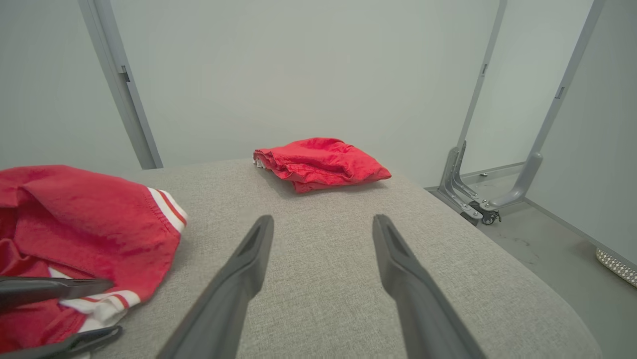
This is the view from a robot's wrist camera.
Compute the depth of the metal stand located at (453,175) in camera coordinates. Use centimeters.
That's 93.8 cm.
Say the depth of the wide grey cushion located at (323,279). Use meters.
0.214 m or so.
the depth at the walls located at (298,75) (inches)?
The camera is 25.4 in from the walls located at (298,75).
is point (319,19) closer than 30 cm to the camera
No.
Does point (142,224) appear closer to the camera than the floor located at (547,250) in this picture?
Yes.
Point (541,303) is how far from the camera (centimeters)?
Somewhere near 21.3 cm.
